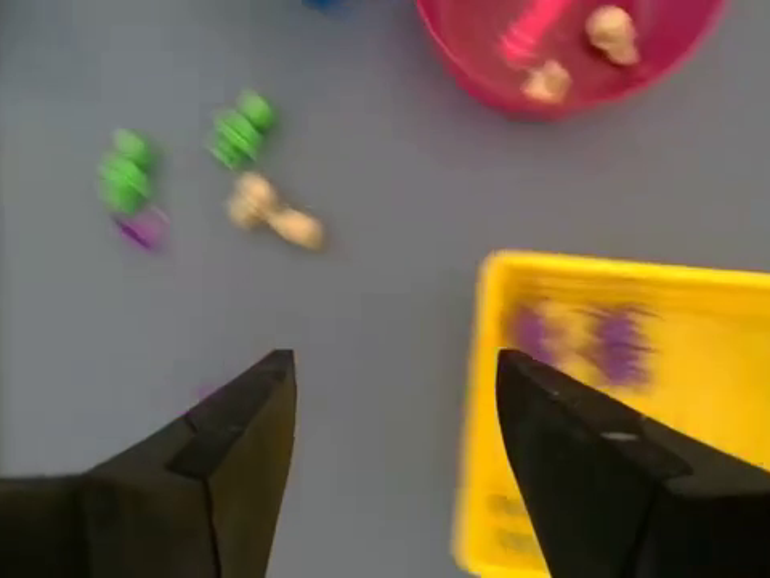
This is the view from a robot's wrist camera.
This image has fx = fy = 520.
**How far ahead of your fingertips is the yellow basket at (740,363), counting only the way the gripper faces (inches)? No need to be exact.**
About 4 in.

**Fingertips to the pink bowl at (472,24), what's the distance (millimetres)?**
About 192 mm.

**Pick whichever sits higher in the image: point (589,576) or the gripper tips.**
The gripper tips.

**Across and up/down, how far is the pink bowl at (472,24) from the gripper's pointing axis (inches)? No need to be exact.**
Right by 2 in and up by 3 in.

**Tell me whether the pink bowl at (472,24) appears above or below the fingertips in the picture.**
Above.

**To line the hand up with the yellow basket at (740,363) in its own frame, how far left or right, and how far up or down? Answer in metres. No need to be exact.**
Right by 0.16 m and down by 0.05 m.

